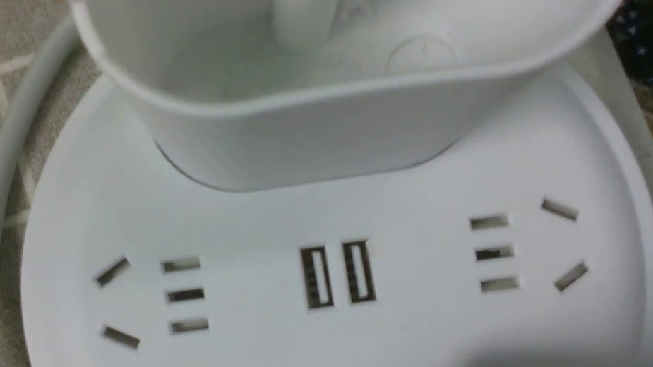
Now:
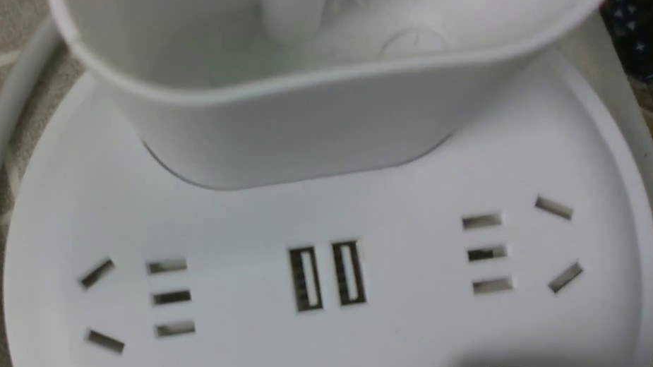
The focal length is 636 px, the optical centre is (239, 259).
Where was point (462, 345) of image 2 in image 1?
[468, 342]
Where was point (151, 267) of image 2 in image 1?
[165, 266]
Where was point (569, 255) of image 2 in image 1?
[574, 255]
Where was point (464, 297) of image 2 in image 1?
[471, 295]
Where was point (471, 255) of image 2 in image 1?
[479, 254]
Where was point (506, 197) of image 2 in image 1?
[513, 199]
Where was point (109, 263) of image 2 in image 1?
[124, 262]
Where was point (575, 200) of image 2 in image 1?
[580, 202]
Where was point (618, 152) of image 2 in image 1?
[621, 154]
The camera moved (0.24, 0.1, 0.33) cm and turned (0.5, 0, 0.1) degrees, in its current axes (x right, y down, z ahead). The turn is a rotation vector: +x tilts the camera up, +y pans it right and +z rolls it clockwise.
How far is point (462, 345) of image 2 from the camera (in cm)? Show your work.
Match in image 1: (468, 342)
Lens distortion: small
Corrected for the turn = (468, 342) rotated by (-0.5, 0, -0.1) degrees = (468, 347)
Shift in x = 468 - 462 = 6 px, too small to triangulate
Depth ~ 12.4 cm
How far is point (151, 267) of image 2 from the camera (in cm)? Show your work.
Match in image 1: (165, 266)
Lens distortion: small
Corrected for the turn = (165, 266) rotated by (-0.5, 0, -0.1) degrees = (165, 272)
Shift in x = 165 - 151 = 14 px
Pixels from centre = 165 - 239 = -74 px
Depth = (focal length * move right - pixels from centre * move ahead) / shift = (636 * 0.24 - (-74) * 0.33) / 14 = (152.64 - (-24.42)) / 14 = 177.06 / 14 = 12.6 cm
